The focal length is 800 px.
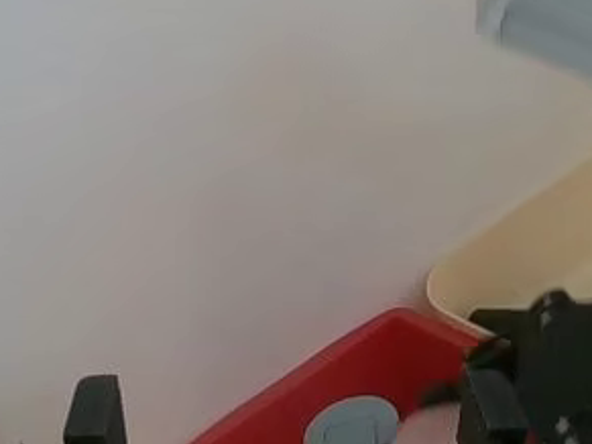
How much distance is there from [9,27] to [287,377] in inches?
9.66

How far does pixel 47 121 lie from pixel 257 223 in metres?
0.132

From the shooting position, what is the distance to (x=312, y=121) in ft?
1.578

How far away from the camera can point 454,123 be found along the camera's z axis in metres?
0.537

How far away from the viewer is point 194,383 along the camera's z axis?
45.9 centimetres

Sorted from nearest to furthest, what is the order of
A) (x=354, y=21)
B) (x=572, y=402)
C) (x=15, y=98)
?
1. (x=572, y=402)
2. (x=15, y=98)
3. (x=354, y=21)

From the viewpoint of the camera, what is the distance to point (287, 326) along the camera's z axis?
1.602ft

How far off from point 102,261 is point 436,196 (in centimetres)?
23.0

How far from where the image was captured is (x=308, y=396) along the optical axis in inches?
18.49

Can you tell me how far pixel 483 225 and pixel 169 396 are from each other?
250 millimetres

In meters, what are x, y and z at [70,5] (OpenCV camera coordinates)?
(-0.109, -0.104, 0.399)

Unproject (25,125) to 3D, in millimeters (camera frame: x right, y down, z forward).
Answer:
(-131, -46, 393)

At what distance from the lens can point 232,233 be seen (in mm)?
462

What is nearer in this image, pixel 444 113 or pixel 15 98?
pixel 15 98

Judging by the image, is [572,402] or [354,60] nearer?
[572,402]

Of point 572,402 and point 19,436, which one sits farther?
point 19,436

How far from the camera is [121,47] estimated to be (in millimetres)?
414

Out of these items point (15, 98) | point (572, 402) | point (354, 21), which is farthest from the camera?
point (354, 21)

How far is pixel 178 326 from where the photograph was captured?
0.451 m

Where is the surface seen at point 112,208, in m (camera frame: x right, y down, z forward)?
(-0.096, -0.006, 0.422)

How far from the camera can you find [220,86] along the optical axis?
0.447 meters

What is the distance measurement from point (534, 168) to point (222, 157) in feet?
0.805

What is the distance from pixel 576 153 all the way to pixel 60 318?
0.390m
